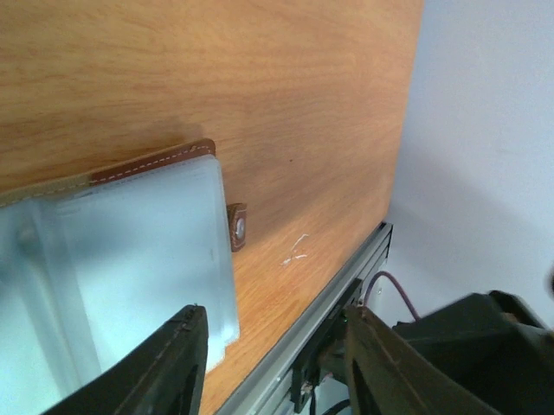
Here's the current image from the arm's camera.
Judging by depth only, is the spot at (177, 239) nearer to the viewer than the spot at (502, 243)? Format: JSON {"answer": true}
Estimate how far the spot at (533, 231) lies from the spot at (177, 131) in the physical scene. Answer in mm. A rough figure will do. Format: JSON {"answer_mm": 608}
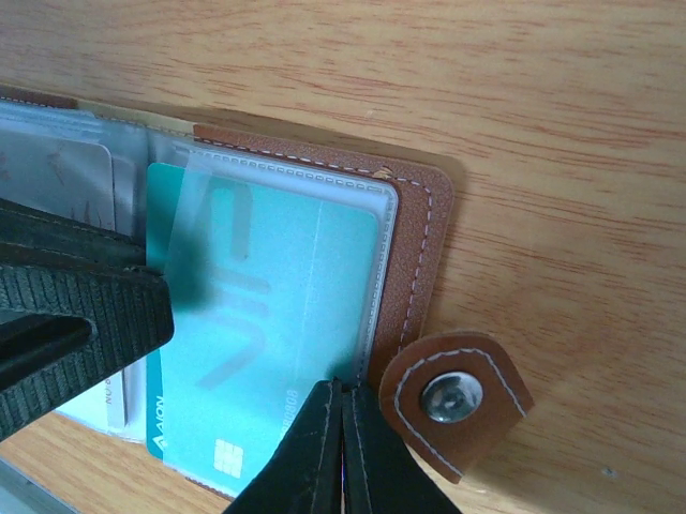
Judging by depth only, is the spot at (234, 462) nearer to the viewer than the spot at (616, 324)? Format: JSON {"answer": false}
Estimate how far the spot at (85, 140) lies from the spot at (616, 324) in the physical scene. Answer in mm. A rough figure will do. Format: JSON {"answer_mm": 120}
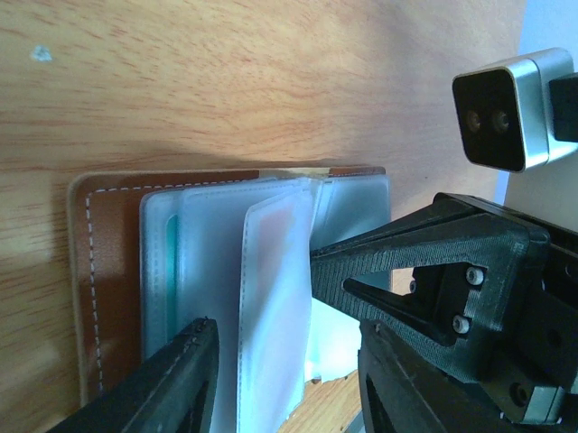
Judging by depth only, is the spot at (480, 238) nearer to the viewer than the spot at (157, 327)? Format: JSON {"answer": false}
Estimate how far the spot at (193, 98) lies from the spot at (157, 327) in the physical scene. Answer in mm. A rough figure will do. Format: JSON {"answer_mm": 61}
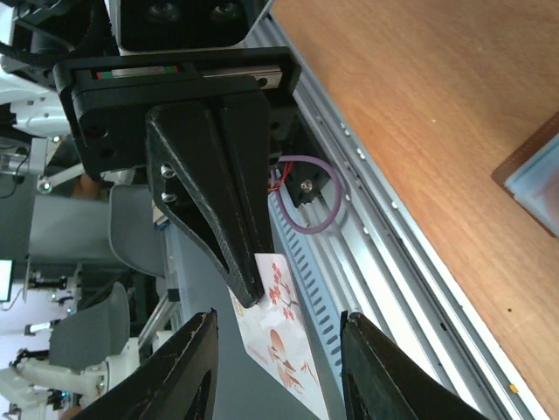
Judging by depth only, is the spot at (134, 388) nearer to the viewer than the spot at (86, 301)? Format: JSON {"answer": true}
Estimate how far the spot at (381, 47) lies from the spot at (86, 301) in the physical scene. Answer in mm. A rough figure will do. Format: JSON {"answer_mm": 3405}
